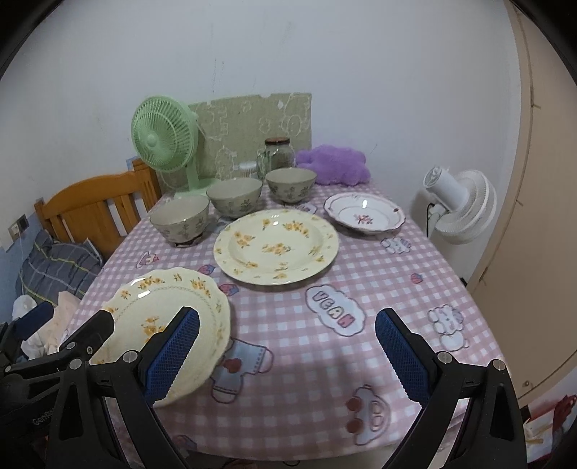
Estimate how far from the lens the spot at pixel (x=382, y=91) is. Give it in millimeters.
Somewhere near 547 mm.
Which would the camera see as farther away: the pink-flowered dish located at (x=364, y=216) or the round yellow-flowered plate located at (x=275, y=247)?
The pink-flowered dish is farther.
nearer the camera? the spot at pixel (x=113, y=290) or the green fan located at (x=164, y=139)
It's the spot at pixel (x=113, y=290).
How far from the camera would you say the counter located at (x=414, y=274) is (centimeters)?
It's roughly 32.8 cm from the lens.
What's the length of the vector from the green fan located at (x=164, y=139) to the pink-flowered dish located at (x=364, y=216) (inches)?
It comes to 19.8 in.
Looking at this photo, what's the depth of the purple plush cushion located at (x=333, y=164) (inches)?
Close to 24.0 in.
